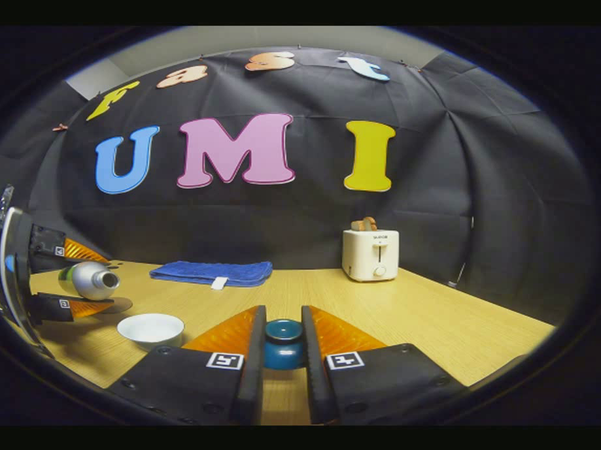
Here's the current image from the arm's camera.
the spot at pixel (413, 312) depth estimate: 30.6 cm
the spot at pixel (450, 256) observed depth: 63.5 cm
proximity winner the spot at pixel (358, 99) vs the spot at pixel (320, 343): the spot at pixel (320, 343)
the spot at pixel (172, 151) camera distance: 56.9 cm
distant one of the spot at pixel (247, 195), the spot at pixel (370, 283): the spot at pixel (247, 195)
